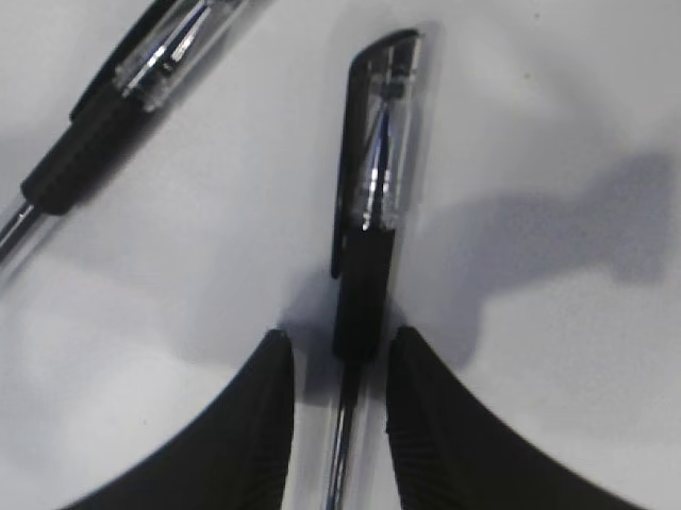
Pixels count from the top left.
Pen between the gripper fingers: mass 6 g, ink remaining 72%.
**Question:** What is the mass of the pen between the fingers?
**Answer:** The pen between the fingers has a mass of 6 g.

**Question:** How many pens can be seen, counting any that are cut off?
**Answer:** Two.

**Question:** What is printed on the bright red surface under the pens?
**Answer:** The surface is whitish, not red.

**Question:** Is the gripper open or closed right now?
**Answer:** It's open.

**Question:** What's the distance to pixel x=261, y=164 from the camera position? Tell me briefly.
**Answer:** 112 mm.

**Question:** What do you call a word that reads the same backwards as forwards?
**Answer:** A palindrome.

